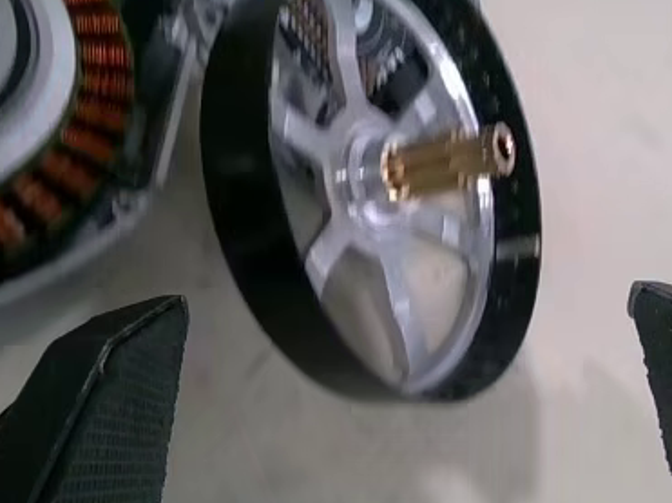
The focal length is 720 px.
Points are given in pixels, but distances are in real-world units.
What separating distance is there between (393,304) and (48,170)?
0.06m

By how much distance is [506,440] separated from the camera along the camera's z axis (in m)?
0.14

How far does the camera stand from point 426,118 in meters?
0.15

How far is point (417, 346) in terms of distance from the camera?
132 mm

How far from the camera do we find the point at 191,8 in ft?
0.36

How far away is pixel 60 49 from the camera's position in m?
0.10

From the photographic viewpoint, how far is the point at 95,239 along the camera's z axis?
0.10 metres

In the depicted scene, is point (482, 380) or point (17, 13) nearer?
point (17, 13)

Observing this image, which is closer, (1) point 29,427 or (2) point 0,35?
(1) point 29,427

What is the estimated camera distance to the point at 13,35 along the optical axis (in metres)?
0.10

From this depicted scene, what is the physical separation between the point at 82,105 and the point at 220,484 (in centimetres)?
6.0

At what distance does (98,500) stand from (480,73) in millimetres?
118

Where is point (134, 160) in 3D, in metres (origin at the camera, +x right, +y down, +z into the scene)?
(-0.029, -0.013, 0.104)

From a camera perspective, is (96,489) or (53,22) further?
(53,22)

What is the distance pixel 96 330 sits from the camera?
0.08 metres

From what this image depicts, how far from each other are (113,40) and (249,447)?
2.61 inches

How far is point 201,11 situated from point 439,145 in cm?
4.6

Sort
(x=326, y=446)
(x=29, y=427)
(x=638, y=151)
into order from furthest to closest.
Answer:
(x=638, y=151) > (x=326, y=446) > (x=29, y=427)

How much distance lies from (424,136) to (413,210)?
17mm

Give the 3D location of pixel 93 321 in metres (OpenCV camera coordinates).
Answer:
(-0.030, 0.009, 0.090)

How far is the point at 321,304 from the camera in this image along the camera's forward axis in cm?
9.7

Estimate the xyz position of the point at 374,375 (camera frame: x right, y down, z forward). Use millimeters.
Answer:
(6, 18, 103)

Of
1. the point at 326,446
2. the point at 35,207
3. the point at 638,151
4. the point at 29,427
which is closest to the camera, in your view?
the point at 29,427
